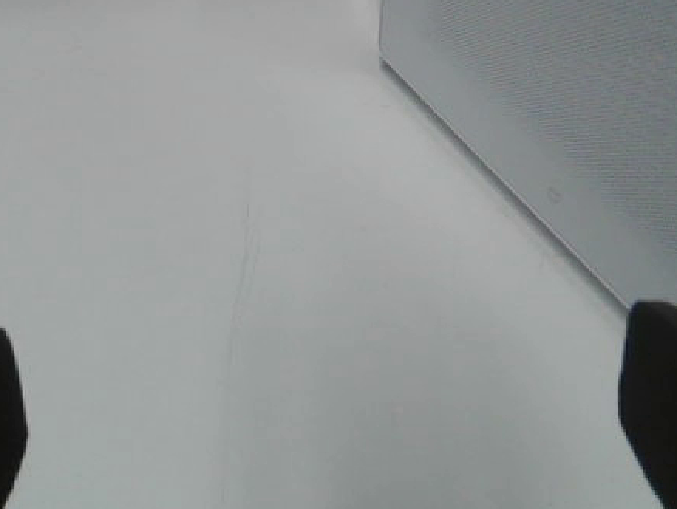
### depth from camera for pixel [101, 47]
About 21 inches.

### Pixel [619, 290] is how far from the camera?
About 16 inches.

### Depth check: is pixel [153, 44] in front of pixel [206, 398] from the camera's point of view? Return a boolean.
False

### In this picture, how far from the camera is pixel [0, 421]?
About 5 inches.

### Pixel [404, 144] or pixel [462, 460]: which one is nearer the camera?
Pixel [462, 460].

### In three-dimensional space, how far apart are pixel [153, 44] and pixel [404, 144]?
About 8 inches.

### What distance is there between pixel [101, 47] and pixel [619, 290]?
About 15 inches.

